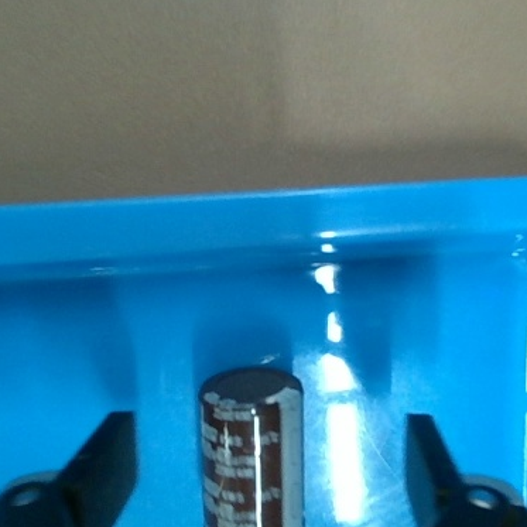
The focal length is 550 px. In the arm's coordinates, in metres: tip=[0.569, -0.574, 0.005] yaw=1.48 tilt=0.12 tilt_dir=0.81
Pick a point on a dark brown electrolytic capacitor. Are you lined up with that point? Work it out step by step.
Dark brown electrolytic capacitor: pixel (250, 462)
Spot straight below the gripper: (269, 453)
Offset right in the picture ≈ -0.006 m
Offset up in the picture ≈ 0.011 m
Picture right, in the arm's axes = (cos(yaw), sin(yaw)) = (cos(1.48), sin(1.48)) = (0.091, 0.996)
Picture up, in the arm's axes = (-sin(yaw), cos(yaw)) = (-0.996, 0.091)
Move = offset right * picture right + offset up * picture up = -0.006 * (0.091, 0.996) + 0.011 * (-0.996, 0.091) = (-0.012, -0.005) m
New position = tip + move = (0.569, -0.574) + (-0.012, -0.005) = (0.557, -0.579) m
Length of the move = sqrt((-0.012)^2 + (-0.005)^2) = 0.013 m
Lined up (within 0.02 m)? 0.013 < 0.02, so yes
